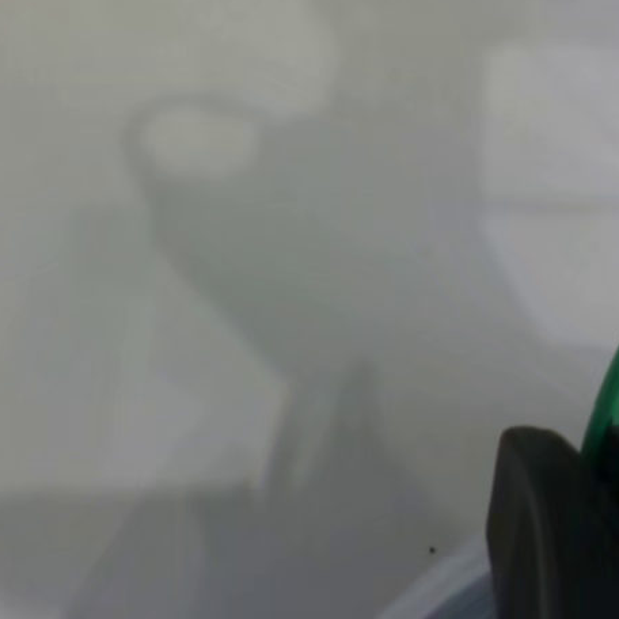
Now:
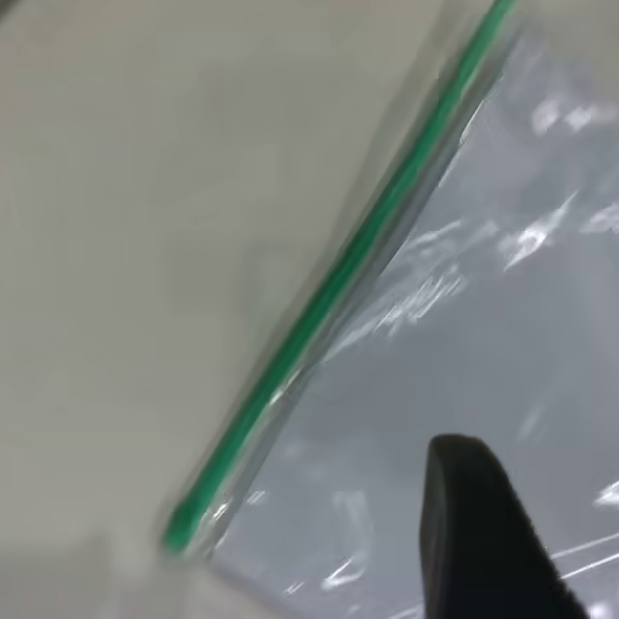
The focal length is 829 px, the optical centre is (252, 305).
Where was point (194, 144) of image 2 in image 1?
out of view
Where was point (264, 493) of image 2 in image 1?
out of view
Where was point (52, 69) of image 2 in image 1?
out of view
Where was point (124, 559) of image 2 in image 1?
out of view
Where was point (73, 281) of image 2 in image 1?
out of view
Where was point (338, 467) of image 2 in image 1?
out of view
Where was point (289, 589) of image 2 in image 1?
out of view
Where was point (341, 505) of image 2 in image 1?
out of view
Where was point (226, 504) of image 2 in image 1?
out of view
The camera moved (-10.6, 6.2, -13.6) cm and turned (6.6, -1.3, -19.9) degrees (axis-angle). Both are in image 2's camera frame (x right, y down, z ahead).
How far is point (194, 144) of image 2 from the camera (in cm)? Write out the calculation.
Same point in image 1: out of view, so can't triangulate
Estimated depth ≈ 39.5 cm
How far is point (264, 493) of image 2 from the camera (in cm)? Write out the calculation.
Same point in image 1: out of view, so can't triangulate
Estimated depth ≈ 36.8 cm
